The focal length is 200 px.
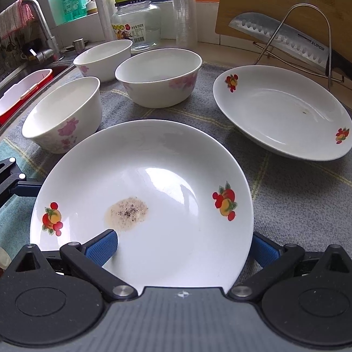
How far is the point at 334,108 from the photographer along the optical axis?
19.3 centimetres

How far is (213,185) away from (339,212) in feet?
0.429

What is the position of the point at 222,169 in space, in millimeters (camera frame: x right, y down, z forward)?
(36, -5, 155)

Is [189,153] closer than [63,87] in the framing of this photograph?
Yes

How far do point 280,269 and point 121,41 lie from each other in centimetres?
40.3

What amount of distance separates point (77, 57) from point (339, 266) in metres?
0.427

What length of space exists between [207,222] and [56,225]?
0.131 meters

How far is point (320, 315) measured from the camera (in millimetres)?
34

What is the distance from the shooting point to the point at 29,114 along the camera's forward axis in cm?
20.2

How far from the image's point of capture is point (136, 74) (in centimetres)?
25.4

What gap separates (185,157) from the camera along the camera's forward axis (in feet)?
0.581

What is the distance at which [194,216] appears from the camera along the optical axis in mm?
156

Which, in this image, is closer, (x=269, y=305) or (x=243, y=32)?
(x=269, y=305)

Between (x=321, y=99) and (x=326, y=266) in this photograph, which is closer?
(x=326, y=266)

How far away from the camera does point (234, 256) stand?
0.373ft

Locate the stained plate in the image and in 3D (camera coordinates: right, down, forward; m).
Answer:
(162, 162), at (-0.012, -0.013, 0.184)

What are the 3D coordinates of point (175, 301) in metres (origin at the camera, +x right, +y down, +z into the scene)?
(0.000, 0.035, 0.049)

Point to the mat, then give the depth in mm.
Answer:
(311, 195), 159 mm

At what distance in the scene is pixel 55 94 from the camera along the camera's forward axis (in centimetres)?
22.4
